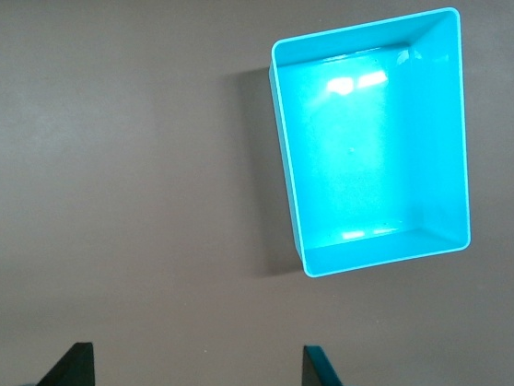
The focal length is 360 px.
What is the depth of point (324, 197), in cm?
59.5
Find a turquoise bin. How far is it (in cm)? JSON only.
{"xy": [368, 103], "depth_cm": 56.6}
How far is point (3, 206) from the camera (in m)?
0.587
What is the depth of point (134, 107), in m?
0.561
